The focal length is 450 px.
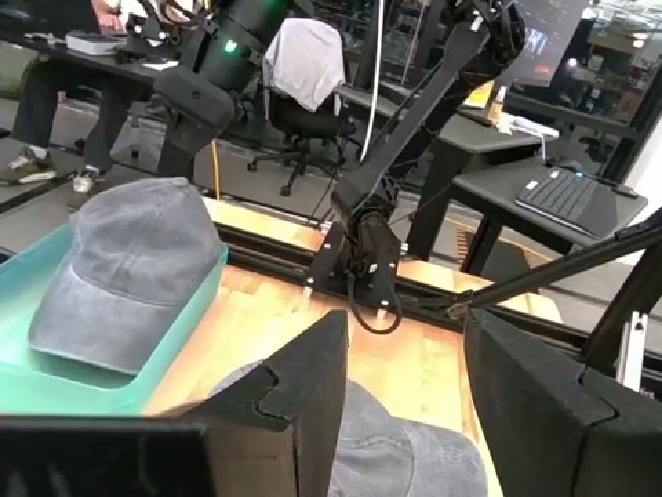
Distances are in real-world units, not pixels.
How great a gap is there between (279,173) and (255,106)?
548 mm

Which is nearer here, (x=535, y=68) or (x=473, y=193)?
(x=473, y=193)

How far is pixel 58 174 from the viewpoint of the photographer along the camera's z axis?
2600mm

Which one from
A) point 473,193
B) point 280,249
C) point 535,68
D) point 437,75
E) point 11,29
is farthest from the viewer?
point 11,29

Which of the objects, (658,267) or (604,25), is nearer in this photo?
(658,267)

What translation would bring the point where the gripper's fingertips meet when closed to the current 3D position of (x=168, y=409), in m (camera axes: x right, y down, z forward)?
(-0.166, 0.129, 0.312)

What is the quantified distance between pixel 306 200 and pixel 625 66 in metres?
2.50

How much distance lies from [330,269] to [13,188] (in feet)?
8.03

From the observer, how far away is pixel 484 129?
1.25 meters

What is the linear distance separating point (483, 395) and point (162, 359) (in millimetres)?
397

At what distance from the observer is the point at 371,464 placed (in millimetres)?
342

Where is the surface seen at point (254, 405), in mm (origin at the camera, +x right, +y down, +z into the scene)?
(-11, 22, 63)

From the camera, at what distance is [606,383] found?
2.55 inches

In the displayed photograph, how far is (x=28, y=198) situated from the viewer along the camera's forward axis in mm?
2354

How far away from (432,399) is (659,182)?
11.309ft

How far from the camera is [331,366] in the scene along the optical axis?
0.08m

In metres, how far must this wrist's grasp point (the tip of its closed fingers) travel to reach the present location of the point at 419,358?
0.48

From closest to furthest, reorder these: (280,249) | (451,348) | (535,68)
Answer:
(451,348), (280,249), (535,68)

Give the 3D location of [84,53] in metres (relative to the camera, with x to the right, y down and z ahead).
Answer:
(-1.007, -0.801, 1.882)

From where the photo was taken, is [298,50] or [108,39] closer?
[108,39]

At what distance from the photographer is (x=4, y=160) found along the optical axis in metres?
2.66

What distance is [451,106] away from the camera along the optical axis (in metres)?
0.54

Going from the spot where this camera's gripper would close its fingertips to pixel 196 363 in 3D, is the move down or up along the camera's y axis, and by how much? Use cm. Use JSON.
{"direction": "down", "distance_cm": 10.3}

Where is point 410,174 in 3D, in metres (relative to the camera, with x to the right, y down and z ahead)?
(0.103, -0.095, 0.573)

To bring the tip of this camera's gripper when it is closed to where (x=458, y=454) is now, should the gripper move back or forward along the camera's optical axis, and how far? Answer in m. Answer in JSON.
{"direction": "forward", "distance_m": 0.281}

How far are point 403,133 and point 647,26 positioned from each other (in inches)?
137.81

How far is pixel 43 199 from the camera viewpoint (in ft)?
7.84
